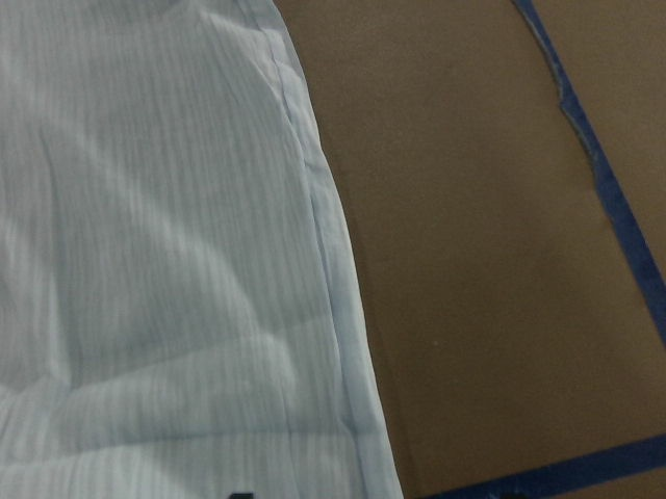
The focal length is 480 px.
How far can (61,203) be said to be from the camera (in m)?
0.21

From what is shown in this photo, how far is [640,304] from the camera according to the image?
0.598ft

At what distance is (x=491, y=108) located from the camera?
0.21m

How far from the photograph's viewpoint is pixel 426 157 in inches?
8.16

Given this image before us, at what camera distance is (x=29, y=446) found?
17.3 cm

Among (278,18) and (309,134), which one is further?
(278,18)

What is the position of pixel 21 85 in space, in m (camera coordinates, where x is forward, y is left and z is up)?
(0.233, 0.152, 0.079)

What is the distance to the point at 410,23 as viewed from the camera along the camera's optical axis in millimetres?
229

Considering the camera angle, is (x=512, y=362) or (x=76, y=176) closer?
(x=512, y=362)

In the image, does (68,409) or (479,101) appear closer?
(68,409)

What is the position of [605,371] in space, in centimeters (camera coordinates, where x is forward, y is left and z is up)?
(17.6, -9.9, -4.5)

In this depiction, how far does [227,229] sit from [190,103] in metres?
0.07

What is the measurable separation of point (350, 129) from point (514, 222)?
8.1 centimetres

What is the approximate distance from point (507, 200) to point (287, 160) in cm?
9.3

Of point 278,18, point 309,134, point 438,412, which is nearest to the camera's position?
point 438,412

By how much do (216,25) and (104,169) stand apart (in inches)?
3.41

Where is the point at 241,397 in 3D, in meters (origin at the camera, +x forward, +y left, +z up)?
(0.178, 0.034, -0.056)

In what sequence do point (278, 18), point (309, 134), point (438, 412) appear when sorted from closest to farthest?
1. point (438, 412)
2. point (309, 134)
3. point (278, 18)

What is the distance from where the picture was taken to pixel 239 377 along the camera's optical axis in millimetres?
180

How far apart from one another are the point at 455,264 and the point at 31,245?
179 millimetres

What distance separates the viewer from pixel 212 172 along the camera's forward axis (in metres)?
0.21

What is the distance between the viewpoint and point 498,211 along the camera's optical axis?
0.20 metres

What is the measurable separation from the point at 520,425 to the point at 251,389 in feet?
0.32
